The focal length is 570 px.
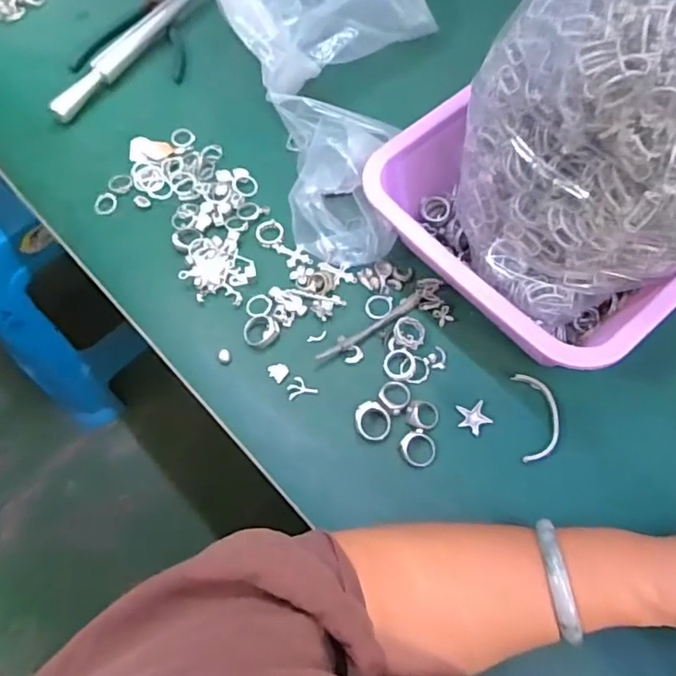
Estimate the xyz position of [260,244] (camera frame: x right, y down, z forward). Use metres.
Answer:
(-0.065, -0.079, 0.486)

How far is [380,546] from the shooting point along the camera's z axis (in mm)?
318

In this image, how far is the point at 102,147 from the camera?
54.2 centimetres

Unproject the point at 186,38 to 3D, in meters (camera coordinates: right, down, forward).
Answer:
(-0.155, -0.307, 0.598)

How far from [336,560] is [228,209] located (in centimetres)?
31.6

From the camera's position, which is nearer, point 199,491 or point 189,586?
point 189,586

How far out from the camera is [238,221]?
49.5cm

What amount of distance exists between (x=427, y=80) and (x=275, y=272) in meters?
0.26

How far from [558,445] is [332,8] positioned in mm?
428

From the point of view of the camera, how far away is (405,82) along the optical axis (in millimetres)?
562

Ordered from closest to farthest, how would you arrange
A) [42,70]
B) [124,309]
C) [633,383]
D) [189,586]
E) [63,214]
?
1. [189,586]
2. [633,383]
3. [124,309]
4. [63,214]
5. [42,70]

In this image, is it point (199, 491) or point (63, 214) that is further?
point (199, 491)

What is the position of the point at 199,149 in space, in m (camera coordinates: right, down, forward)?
(-0.127, -0.175, 0.539)

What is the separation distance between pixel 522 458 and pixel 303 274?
22.1cm

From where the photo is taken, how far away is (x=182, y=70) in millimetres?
583

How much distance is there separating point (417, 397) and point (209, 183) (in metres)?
0.27

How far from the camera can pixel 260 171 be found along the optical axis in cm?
52.6

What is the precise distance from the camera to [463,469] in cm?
39.5

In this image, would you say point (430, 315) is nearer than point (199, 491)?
Yes

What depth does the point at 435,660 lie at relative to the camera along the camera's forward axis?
297 millimetres

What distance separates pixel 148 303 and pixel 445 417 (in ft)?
0.83

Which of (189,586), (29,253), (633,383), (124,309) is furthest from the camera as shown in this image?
(29,253)

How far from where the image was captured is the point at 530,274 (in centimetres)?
39.2
